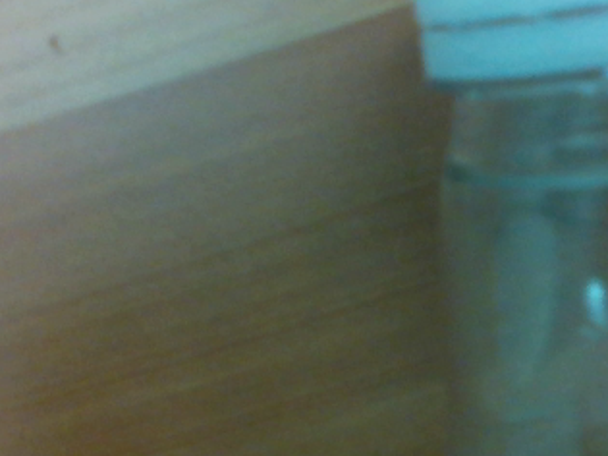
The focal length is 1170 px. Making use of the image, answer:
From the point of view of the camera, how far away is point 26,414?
0.367ft

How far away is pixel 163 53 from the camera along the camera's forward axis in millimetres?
104

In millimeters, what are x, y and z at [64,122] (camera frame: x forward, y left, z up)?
(106, 21, 9)

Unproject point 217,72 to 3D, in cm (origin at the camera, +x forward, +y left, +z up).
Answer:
(10.5, 0.8, 1.4)

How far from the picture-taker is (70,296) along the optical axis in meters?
0.109

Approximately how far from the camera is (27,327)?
0.110 meters

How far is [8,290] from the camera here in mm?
109

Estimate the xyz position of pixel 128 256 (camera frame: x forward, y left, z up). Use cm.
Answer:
(10.9, 1.6, -0.3)

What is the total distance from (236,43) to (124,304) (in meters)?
0.026

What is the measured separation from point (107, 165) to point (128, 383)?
0.069ft

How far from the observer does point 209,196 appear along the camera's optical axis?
0.353 feet

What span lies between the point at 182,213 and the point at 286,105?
1.4cm

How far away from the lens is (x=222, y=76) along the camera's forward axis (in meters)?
0.105

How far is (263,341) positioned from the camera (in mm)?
111

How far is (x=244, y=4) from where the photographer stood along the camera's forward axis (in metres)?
0.104
